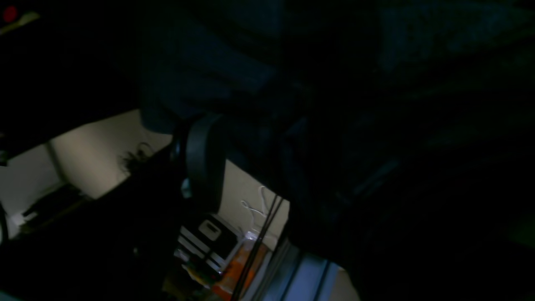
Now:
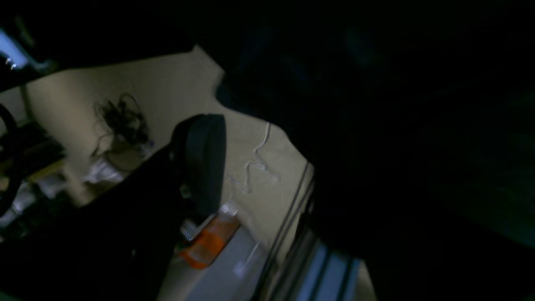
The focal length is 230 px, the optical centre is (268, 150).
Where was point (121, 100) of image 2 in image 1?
[139, 149]
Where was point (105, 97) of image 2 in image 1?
[125, 149]
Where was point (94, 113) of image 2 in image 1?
[117, 165]
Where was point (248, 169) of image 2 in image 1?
[263, 192]
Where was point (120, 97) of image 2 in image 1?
[138, 146]
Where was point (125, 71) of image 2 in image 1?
[137, 121]
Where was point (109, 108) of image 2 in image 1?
[130, 158]
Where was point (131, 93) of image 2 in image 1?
[145, 139]
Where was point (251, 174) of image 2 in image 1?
[267, 196]
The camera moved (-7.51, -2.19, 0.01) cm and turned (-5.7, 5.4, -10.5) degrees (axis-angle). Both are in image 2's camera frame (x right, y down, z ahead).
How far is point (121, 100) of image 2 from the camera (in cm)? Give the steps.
Same point in image 1: (139, 149)
Lens distortion: small
With the camera's turn undone = (139, 149) rotated by (5.7, -5.4, 10.5) degrees = (112, 98)
Disparity in x = 112 - 121 = -9 px, too small to triangulate
Estimated depth ≈ 170.0 cm
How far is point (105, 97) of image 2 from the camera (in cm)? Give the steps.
Same point in image 1: (125, 149)
Lens distortion: small
With the camera's turn undone = (125, 149) rotated by (5.7, -5.4, 10.5) degrees = (96, 95)
Disparity in x = 96 - 105 = -9 px, too small to triangulate
Estimated depth ≈ 179.2 cm
